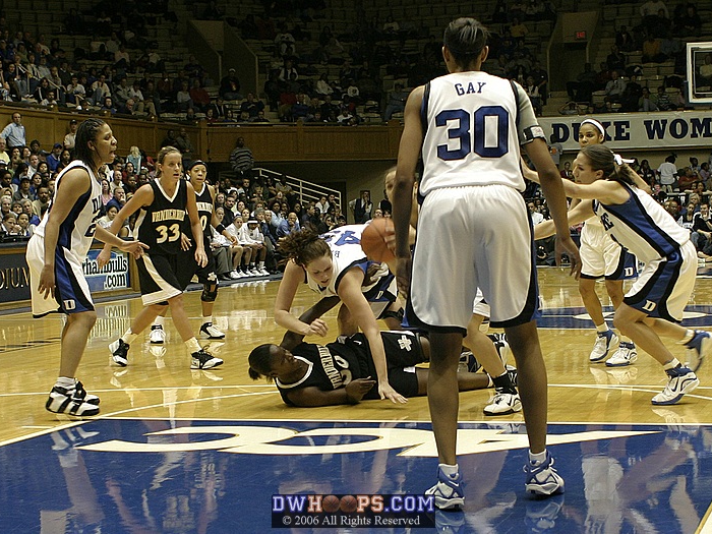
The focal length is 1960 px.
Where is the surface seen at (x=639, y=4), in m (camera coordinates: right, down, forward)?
(8.83, -8.18, 61.23)

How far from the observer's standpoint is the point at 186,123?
5181 cm

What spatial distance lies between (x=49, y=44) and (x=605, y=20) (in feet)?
61.2

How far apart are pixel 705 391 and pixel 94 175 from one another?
13.2 feet

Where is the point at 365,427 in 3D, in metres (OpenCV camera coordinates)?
(0.05, 0.86, 10.53)

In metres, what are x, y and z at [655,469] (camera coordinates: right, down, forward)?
(1.25, 0.85, 8.21)

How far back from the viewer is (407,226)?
7.43 meters

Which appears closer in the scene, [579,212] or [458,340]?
[458,340]

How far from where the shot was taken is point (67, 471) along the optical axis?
887cm

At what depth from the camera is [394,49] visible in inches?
2467

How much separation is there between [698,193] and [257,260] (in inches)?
472

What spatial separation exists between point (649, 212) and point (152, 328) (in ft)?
29.6

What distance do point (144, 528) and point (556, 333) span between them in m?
12.3

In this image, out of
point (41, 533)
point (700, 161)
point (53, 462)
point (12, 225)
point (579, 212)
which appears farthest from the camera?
point (700, 161)

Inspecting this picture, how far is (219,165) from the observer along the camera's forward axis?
181 feet

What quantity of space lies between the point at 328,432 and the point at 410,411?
121 cm

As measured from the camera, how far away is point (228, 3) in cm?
6337

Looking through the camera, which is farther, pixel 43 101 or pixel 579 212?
pixel 43 101

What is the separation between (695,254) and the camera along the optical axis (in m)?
12.3

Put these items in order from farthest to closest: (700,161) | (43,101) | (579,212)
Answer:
(700,161), (43,101), (579,212)

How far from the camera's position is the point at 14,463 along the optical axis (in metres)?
9.27

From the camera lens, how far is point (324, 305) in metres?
12.4
